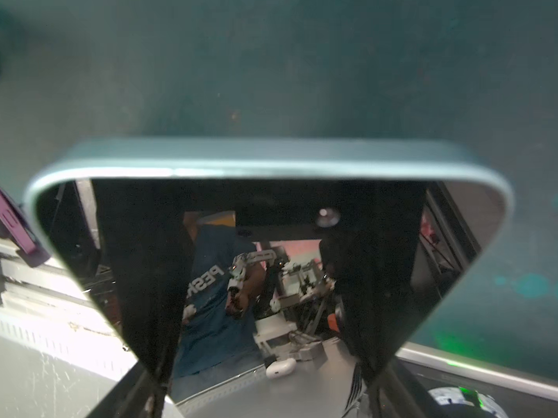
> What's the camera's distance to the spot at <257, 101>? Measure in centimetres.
about 19.5cm
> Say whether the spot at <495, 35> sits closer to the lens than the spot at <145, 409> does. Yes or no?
no
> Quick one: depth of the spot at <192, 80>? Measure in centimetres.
about 20.3cm
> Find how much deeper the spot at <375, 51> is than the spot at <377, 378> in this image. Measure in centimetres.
about 9.5cm
